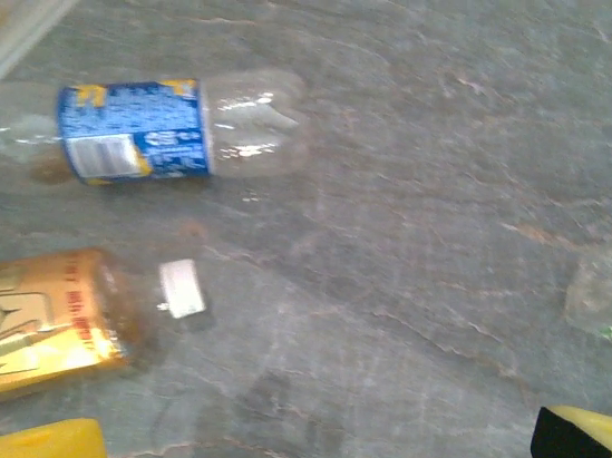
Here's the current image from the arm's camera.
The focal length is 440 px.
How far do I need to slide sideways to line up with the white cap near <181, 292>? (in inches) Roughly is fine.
Roughly 3 inches to the left.
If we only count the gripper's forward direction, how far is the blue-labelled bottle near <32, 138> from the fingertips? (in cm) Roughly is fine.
Close to 18 centimeters.
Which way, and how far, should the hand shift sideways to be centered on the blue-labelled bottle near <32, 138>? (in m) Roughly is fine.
0.16 meters to the left or so.
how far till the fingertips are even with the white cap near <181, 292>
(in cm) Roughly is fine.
Estimated 13 centimeters.
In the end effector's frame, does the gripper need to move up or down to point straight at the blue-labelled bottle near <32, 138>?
Go up.
